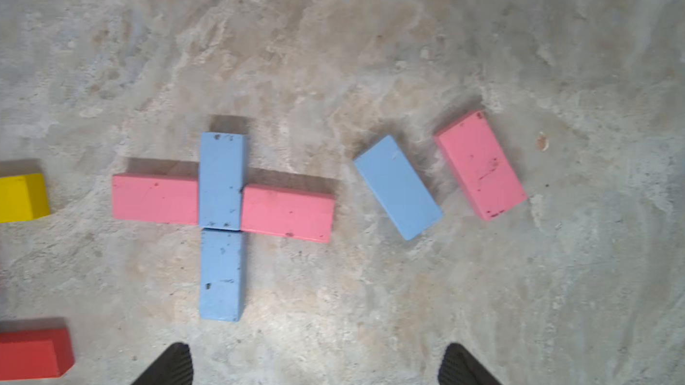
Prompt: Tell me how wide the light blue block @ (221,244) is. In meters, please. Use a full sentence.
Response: Width-wise, the light blue block @ (221,244) comes in at 0.031 meters.

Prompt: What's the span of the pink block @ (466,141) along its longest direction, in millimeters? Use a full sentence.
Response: At its longest, the pink block @ (466,141) measures roughly 61 millimeters.

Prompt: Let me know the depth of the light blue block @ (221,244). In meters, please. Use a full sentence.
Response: The z-distance from the camera to the light blue block @ (221,244) is 0.223 meters.

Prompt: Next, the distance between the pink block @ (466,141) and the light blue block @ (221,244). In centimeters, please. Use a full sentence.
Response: The actual distance between the pink block @ (466,141) and the light blue block @ (221,244) is close to 17.1 centimeters.

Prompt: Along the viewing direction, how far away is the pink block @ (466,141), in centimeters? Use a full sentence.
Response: In camera coordinates, the pink block @ (466,141) has a depth of 20.2 centimeters.

